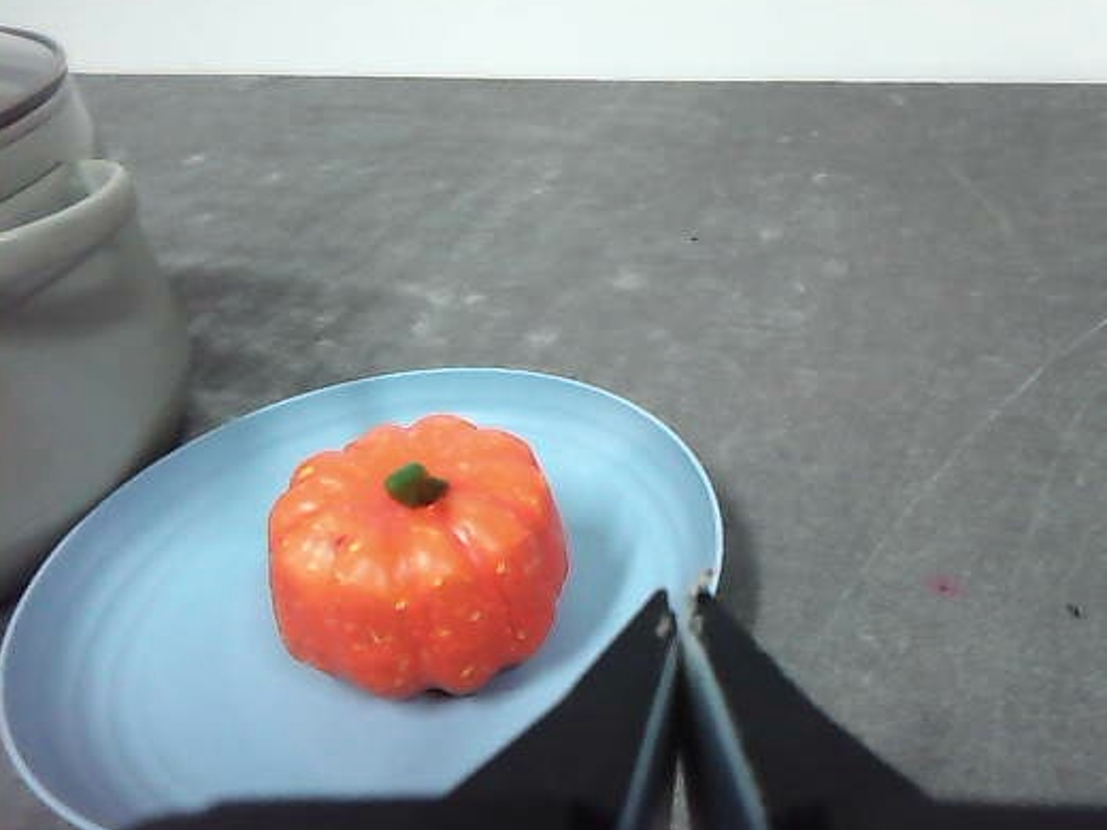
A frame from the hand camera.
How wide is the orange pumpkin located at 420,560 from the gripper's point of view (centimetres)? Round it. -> About 8 cm.
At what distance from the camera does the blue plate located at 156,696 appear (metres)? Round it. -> 0.27 m or so.
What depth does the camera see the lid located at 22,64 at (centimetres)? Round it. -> I'd say 32 cm.
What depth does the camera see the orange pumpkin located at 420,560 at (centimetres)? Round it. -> It's about 24 cm away.
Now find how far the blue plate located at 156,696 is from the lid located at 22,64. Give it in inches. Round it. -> It's about 8 in.
